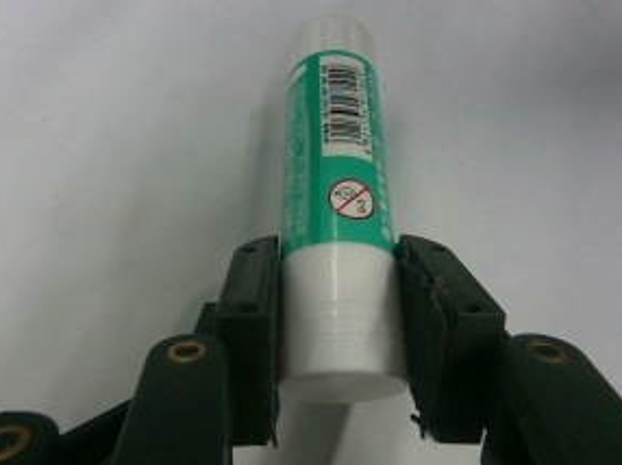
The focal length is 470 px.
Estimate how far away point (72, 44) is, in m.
0.17
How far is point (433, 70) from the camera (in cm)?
18.0
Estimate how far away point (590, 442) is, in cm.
5.2
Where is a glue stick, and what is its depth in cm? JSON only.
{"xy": [342, 353], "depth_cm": 7.3}
